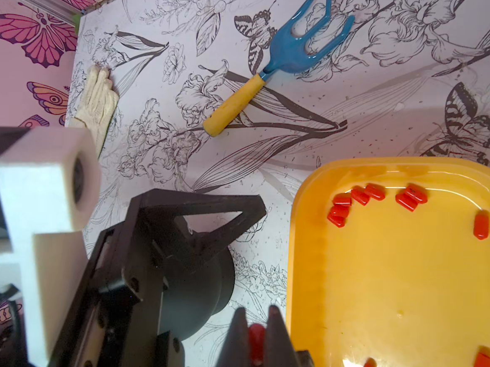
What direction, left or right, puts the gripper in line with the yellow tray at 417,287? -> From what I can see, right.
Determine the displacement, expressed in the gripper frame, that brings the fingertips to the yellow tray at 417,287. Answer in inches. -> Go 5.6in right, 4.6in down and 4.6in forward.
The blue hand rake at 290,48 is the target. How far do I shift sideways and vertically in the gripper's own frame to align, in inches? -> Move 1.6in right and 2.0in up.
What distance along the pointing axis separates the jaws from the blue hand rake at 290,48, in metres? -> 0.305m more.
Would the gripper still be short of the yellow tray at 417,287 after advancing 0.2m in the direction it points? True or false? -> false
